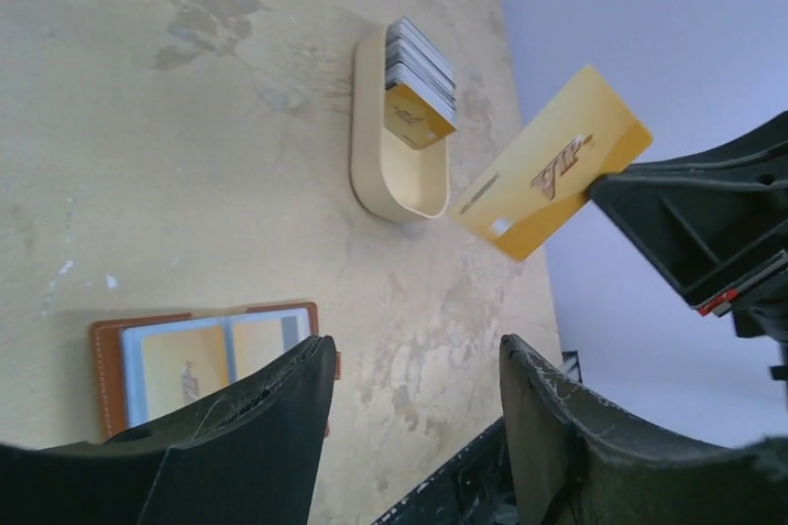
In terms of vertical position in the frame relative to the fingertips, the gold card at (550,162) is further up.
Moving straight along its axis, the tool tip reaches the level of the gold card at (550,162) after 9.1 cm.
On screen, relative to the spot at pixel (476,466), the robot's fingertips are higher.
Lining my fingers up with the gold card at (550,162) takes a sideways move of 5.6 cm to the right.
